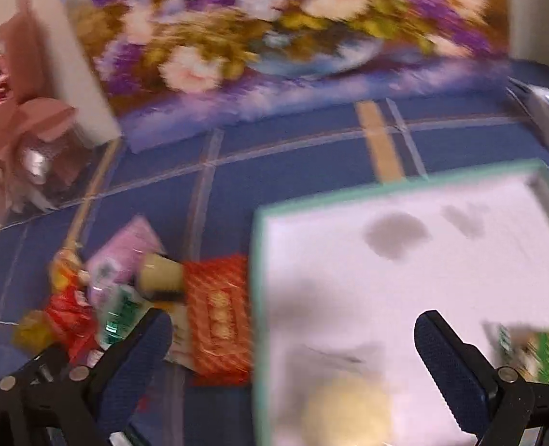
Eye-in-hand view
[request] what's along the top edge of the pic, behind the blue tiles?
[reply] It's a colourful picture of flowers.
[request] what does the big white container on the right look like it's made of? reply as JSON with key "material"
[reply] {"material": "plastic"}
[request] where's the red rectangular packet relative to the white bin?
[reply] It's right next to the bin, on its left side.
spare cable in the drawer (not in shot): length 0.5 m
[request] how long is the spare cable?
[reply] 0.5 m
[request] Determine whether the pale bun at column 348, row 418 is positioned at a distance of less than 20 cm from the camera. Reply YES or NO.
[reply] YES
